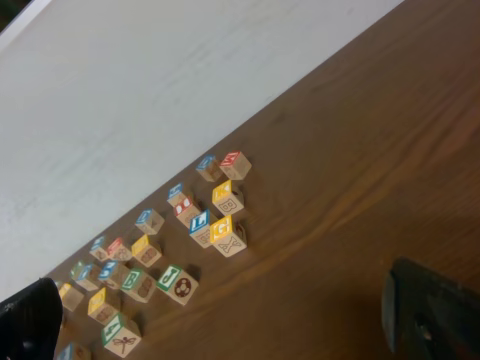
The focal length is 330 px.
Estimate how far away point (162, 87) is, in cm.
56.0
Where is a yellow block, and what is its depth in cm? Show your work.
Position in the image: (221, 229)
Edge pixels: (210, 235), (232, 222)
Apparent size = sqrt((232 - 210)^2 + (235 - 222)^2) = 26 px
True size ≈ 3.0 cm
Distance from the camera = focal length * true size / apparent size = 330 * 3.0 / 26 = 38.1 cm
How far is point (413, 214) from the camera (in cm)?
26.1
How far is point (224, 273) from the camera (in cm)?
35.5
